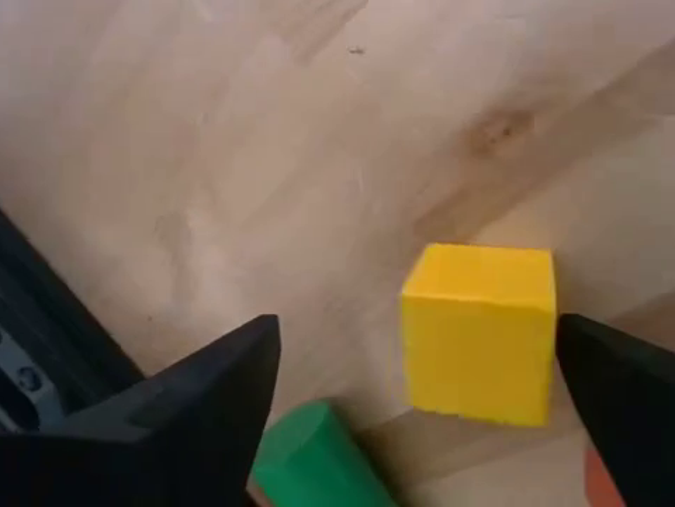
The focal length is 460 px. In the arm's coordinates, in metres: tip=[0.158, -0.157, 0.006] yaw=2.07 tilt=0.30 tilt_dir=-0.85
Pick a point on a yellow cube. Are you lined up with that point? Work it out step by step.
Yellow cube: pixel (477, 331)
Going straight down, the gripper lands at: (414, 337)
Offset right in the picture ≈ 0.015 m
Offset up in the picture ≈ 0.012 m
Picture right, in the arm's axes = (cos(yaw), sin(yaw)) = (cos(2.07), sin(2.07)) = (-0.479, 0.878)
Picture up, in the arm's axes = (-sin(yaw), cos(yaw)) = (-0.878, -0.479)
Move = offset right × picture right + offset up × picture up = 0.015 × (-0.479, 0.878) + 0.012 × (-0.878, -0.479) = (-0.018, 0.007) m
New position = tip + move = (0.158, -0.157) + (-0.018, 0.007) = (0.140, -0.150) m
Length of the move = √((-0.018)² + 0.007²) = 0.019 m
Lined up (within 0.02 m)? 0.019 < 0.02, so yes
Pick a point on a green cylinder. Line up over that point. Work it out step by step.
Green cylinder: pixel (319, 454)
Going straight down, the gripper lands at: (414, 337)
Offset right in the picture ≈ -0.026 m
Offset up in the picture ≈ -0.041 m
Picture right, in the arm's axes = (cos(yaw), sin(yaw)) = (cos(2.07), sin(2.07)) = (-0.479, 0.878)
Picture up, in the arm's axes = (-sin(yaw), cos(yaw)) = (-0.878, -0.479)
Move = offset right × picture right + offset up × picture up = -0.026 × (-0.479, 0.878) + (-0.041) × (-0.878, -0.479) = (0.048, -0.003) m
New position = tip + move = (0.158, -0.157) + (0.048, -0.003) = (0.206, -0.160) m
Length of the move = √(0.048² + (-0.003)²) = 0.048 m
Lined up before the move (within 0.02 m)? 0.048 ≥ 0.02, so no
